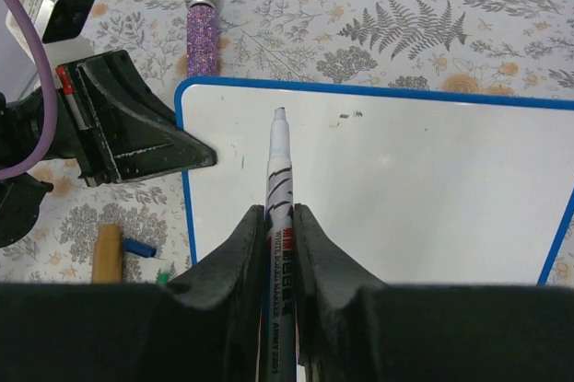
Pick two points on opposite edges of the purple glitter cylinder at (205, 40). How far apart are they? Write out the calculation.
Real size: about 3.9 cm
Edge pixels: (187, 41), (217, 40)
Size in pixels = sqrt((217 - 187)^2 + (41 - 40)^2) = 30 px
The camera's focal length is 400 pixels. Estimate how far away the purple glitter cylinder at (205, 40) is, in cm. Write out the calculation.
Depth = focal length * real size / size in pixels = 400 * 3.9 / 30 = 52.0 cm
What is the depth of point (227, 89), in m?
0.29
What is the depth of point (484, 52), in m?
0.47
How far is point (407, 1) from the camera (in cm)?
51.9
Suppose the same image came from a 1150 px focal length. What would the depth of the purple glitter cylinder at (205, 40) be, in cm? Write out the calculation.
Depth = focal length * real size / size in pixels = 1150 * 3.9 / 30 = 149.5 cm
